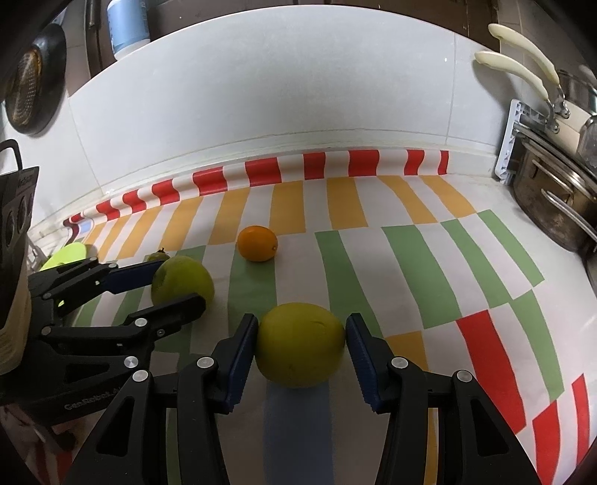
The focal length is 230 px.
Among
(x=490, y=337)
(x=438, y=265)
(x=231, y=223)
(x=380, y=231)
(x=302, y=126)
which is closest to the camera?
(x=490, y=337)

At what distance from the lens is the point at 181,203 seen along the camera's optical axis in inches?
11.55

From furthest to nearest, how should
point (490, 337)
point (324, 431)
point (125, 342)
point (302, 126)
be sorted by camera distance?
point (302, 126) > point (490, 337) > point (324, 431) > point (125, 342)

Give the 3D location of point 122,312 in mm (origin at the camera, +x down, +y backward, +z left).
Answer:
(54, -171, 177)

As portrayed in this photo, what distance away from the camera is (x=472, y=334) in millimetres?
133

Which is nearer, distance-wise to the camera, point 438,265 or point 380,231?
point 438,265

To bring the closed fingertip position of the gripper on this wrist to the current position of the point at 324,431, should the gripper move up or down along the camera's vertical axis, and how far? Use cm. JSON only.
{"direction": "down", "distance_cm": 6.5}

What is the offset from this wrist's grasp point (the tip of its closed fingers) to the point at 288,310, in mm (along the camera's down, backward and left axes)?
(-11, 19, 7)

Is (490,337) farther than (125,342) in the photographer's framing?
Yes

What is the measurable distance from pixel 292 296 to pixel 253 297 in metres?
0.031

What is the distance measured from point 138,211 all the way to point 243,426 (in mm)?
345

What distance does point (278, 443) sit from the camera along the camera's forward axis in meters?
0.101

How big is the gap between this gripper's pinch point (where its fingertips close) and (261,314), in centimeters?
4.9

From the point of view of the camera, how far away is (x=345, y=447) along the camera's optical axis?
97 mm

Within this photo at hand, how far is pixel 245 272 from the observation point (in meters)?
0.196

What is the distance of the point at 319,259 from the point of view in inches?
7.86

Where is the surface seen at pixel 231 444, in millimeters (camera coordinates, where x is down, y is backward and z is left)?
(113, -100, 43)

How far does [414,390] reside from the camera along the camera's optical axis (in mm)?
59

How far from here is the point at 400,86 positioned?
0.738ft

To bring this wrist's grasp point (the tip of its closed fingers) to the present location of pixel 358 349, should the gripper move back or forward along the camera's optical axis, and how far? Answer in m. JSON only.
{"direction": "back", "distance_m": 0.038}

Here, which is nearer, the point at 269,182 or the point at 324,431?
the point at 324,431

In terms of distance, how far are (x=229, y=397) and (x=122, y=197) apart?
0.359m

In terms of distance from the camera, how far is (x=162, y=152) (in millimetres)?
264

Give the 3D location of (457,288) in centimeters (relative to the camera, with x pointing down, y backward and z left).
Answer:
(2.7, -16.3, -13.3)

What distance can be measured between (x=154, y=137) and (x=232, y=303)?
0.266 m

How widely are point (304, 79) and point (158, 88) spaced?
7.52 inches

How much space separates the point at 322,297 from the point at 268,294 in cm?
4.3
